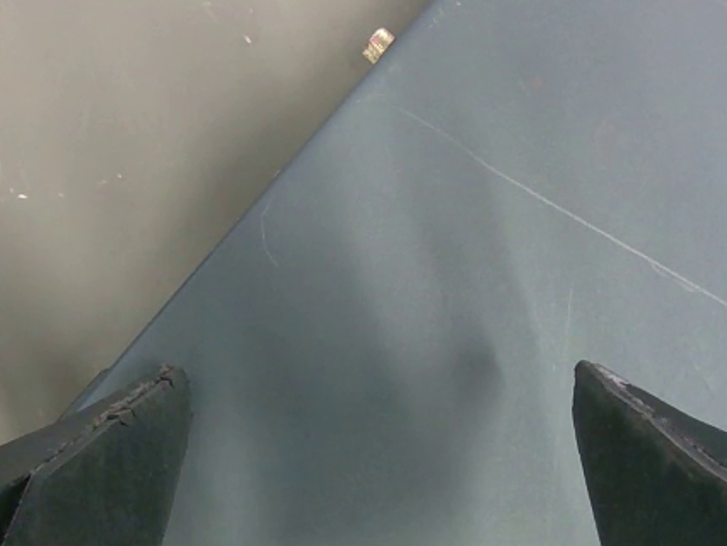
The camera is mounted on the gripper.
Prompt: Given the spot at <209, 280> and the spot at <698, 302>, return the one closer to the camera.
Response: The spot at <209, 280>.

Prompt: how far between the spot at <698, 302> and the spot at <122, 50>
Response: Around 181 millimetres.

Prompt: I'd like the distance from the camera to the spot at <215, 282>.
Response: Around 156 millimetres.

